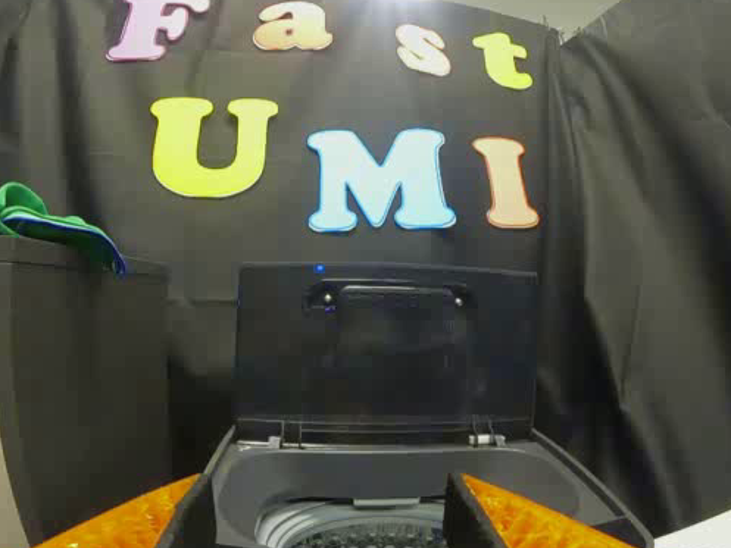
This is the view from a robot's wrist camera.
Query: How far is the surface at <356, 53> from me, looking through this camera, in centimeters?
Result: 123.4
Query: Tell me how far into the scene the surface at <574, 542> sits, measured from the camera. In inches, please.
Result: 3.6
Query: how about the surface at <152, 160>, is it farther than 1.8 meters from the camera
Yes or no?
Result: No.
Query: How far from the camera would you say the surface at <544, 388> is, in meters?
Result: 1.197
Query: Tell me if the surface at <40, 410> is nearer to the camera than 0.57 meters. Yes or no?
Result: Yes.
